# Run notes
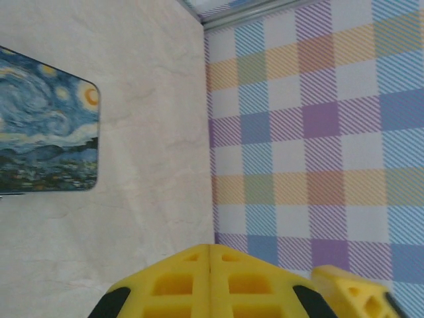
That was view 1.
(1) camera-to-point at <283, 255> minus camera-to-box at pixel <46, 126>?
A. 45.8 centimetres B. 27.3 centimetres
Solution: A
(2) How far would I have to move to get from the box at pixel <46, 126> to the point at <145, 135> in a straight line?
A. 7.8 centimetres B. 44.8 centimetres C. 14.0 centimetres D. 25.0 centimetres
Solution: D
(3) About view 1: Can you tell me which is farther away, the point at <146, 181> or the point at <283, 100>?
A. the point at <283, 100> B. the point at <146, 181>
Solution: A
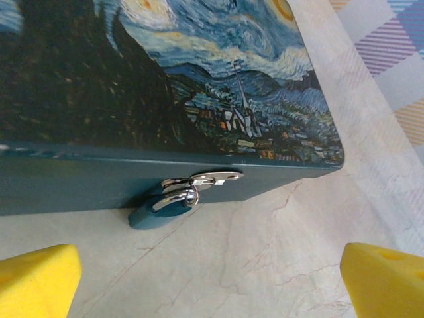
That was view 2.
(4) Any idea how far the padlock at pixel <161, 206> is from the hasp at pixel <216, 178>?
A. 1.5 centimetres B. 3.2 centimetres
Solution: B
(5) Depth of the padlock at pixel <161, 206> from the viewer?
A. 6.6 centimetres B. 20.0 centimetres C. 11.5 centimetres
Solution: C
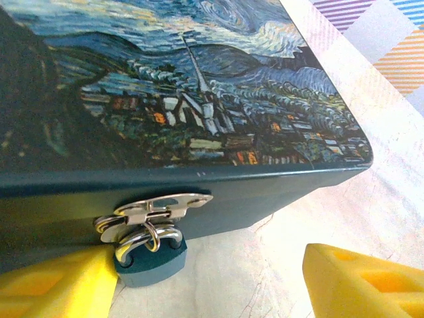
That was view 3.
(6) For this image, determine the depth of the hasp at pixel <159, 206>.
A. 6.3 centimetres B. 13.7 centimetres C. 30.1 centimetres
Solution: A
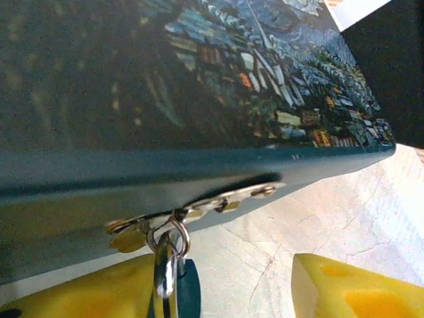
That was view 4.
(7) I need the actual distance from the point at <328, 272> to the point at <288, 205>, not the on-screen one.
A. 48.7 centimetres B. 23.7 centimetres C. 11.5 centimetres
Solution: C
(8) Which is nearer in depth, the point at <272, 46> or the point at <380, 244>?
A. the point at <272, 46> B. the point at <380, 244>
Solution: A
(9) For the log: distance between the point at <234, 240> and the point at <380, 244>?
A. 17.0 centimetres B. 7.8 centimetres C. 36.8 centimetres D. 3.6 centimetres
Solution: A
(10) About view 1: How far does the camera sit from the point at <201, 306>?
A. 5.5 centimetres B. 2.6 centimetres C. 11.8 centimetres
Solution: A
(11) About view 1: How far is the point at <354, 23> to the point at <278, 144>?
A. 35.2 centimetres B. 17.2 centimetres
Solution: A
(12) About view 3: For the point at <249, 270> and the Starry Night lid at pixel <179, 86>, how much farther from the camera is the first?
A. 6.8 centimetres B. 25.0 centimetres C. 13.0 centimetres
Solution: A
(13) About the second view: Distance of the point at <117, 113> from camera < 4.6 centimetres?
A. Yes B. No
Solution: B
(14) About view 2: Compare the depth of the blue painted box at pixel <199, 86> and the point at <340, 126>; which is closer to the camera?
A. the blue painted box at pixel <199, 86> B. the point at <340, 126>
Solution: A
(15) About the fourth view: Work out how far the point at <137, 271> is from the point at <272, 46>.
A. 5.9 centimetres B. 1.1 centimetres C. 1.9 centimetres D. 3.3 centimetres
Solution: A
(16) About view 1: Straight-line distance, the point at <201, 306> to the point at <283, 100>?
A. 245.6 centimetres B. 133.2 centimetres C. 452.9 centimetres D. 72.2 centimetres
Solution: D
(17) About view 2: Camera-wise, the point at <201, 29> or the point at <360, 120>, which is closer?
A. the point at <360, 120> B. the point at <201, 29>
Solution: B
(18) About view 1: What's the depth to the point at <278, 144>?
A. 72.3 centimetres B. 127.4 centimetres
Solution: A
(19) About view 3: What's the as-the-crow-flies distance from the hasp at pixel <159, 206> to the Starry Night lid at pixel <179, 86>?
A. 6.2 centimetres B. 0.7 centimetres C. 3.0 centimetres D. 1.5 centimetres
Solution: C
